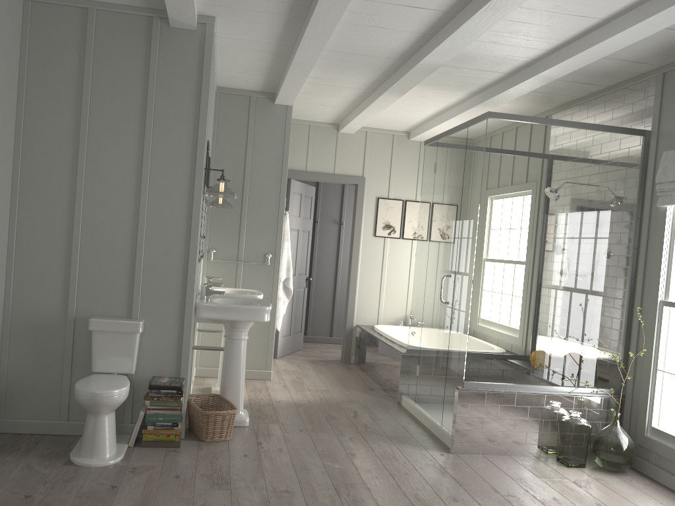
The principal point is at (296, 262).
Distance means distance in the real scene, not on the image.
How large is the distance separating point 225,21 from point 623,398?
3811 mm

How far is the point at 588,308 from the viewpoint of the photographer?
414cm

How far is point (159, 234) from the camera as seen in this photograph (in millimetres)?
3801

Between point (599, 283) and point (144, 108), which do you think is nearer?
point (144, 108)

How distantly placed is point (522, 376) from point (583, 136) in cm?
174

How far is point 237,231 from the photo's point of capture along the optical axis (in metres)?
5.63

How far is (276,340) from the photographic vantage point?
6.81 m

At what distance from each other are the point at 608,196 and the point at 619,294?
71cm

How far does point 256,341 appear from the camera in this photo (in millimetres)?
5696

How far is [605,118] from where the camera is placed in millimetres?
4607

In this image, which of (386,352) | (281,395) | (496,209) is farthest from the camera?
(386,352)

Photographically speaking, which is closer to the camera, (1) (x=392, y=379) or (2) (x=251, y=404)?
(2) (x=251, y=404)

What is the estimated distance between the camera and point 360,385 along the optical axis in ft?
19.1

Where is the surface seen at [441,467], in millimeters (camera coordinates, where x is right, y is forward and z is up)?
(925, 3734, -1317)

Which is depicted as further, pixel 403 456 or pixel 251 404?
pixel 251 404

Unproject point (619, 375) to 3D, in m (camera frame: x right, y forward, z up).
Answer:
(2.32, 4.19, -0.82)

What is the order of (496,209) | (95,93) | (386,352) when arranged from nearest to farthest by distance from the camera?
(95,93), (496,209), (386,352)

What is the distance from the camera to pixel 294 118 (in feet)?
21.9

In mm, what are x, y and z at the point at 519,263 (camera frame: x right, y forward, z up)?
(1552, 4053, -8)

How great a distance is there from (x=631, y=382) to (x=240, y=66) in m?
3.81

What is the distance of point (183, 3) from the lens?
3.37 meters

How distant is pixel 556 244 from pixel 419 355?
4.79ft

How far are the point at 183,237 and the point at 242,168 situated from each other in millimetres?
1945
